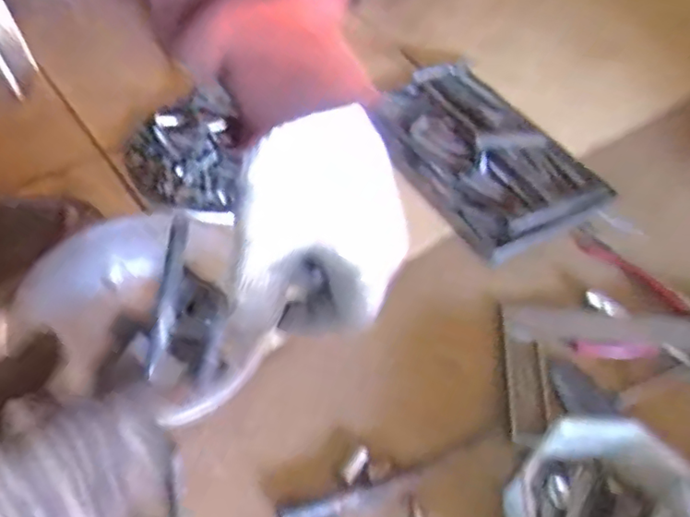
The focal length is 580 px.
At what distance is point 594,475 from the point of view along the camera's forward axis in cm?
40.2

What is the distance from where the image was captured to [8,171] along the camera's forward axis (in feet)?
1.834

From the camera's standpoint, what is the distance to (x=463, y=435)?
438 mm

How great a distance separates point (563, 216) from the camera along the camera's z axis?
535 millimetres

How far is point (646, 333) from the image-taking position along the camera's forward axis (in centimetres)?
47.6

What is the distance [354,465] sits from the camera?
39.3cm

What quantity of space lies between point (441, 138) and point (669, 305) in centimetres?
26.4

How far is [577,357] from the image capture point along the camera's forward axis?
46.6cm

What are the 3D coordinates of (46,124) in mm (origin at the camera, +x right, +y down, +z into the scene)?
(-310, -140, 604)

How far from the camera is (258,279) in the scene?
28.9 cm

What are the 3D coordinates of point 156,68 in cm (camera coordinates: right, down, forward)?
(-21.9, -22.0, 67.5)

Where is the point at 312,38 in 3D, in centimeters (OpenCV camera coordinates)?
(-1.5, -9.9, 26.1)

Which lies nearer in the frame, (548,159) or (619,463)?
(619,463)

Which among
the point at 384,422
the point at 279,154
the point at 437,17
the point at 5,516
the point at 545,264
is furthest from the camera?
the point at 437,17

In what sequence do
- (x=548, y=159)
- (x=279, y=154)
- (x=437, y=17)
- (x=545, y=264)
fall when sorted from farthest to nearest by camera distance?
1. (x=437, y=17)
2. (x=548, y=159)
3. (x=545, y=264)
4. (x=279, y=154)

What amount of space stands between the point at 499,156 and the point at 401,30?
358mm

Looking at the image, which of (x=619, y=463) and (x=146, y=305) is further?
(x=146, y=305)

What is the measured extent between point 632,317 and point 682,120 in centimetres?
27.1

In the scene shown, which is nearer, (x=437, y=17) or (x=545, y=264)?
(x=545, y=264)

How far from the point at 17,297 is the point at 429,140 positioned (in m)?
0.401

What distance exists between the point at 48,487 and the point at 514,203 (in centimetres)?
45.2

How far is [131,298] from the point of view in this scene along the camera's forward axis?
45.8cm

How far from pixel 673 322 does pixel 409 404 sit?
23.2 cm
